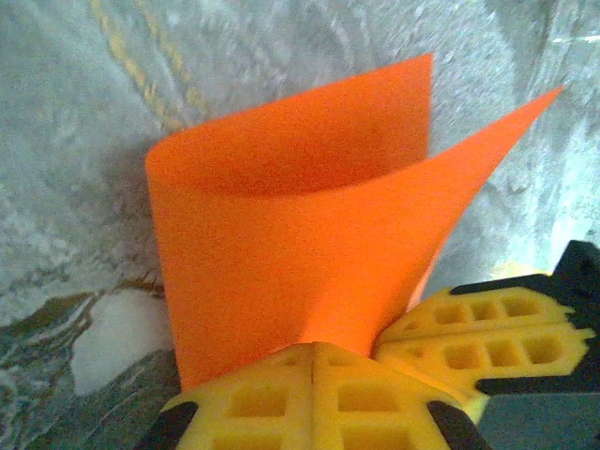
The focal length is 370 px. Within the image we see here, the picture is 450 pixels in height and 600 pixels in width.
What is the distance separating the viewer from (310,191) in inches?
3.29

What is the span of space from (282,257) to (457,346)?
0.075 metres

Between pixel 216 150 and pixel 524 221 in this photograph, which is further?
pixel 524 221

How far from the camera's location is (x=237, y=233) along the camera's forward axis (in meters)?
0.070

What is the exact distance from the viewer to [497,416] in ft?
0.344

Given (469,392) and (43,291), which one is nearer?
(43,291)

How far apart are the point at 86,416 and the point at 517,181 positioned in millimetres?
214

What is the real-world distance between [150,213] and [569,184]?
0.349 meters

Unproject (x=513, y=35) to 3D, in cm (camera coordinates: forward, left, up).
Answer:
(14.1, -8.1, 7.4)

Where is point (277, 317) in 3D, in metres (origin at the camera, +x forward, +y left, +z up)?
(0.085, 0.006, -0.021)

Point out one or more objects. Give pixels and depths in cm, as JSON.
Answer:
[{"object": "sheet", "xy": [281, 233], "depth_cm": 7.8}]

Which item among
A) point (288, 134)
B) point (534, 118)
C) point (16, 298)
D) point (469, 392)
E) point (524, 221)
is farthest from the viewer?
point (524, 221)

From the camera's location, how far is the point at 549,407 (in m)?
0.100

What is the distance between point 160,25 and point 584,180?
1.369ft

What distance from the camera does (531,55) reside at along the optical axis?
160 mm

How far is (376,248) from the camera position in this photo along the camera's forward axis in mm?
105

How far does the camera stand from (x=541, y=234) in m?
0.288

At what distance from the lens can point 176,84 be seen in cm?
5.8
